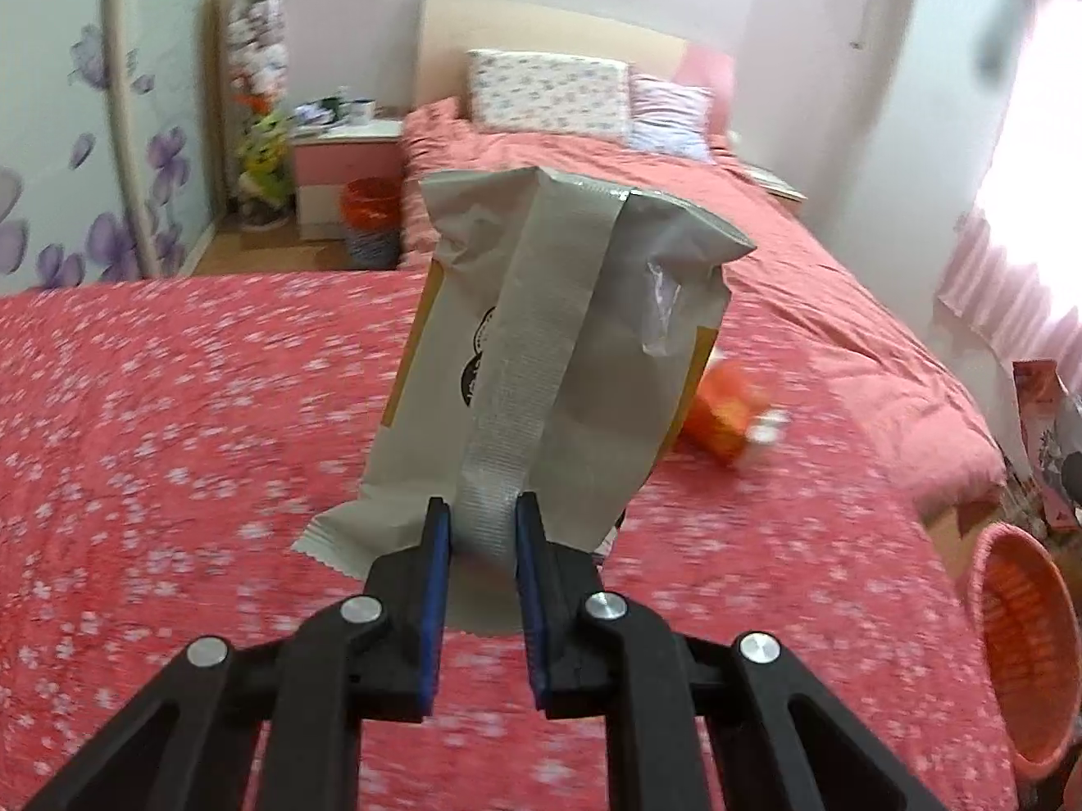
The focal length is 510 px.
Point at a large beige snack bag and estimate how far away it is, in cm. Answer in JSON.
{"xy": [553, 350], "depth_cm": 10.8}
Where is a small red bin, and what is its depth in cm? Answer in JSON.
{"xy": [369, 215], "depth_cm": 164.3}
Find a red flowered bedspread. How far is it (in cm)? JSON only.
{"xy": [78, 473], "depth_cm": 23.2}
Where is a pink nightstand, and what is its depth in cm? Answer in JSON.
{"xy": [344, 178], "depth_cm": 173.0}
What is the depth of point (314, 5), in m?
1.500
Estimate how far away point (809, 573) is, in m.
0.249
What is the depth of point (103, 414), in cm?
26.9
